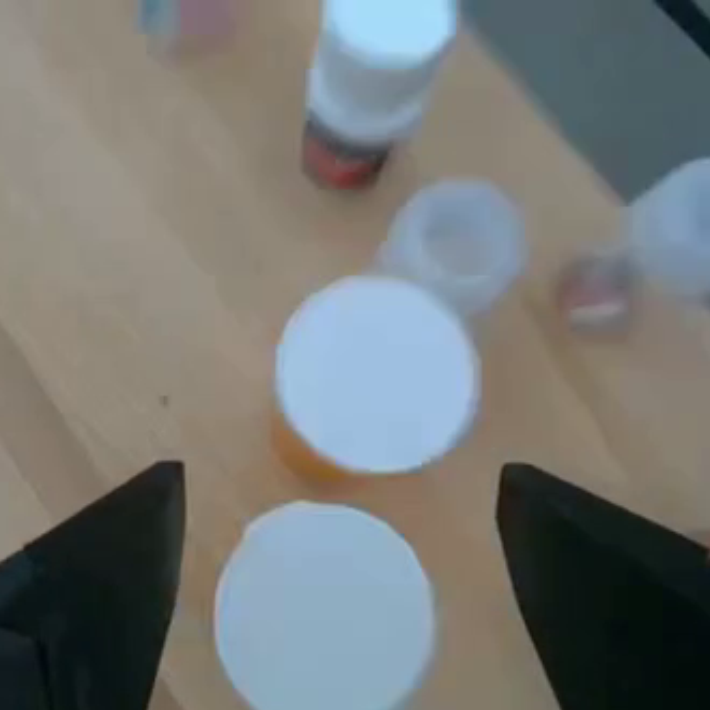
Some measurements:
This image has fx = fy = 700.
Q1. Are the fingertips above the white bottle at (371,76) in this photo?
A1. no

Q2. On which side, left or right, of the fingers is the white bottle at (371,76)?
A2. right

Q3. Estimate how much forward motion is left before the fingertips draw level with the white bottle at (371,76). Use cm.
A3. ~8.6 centimeters

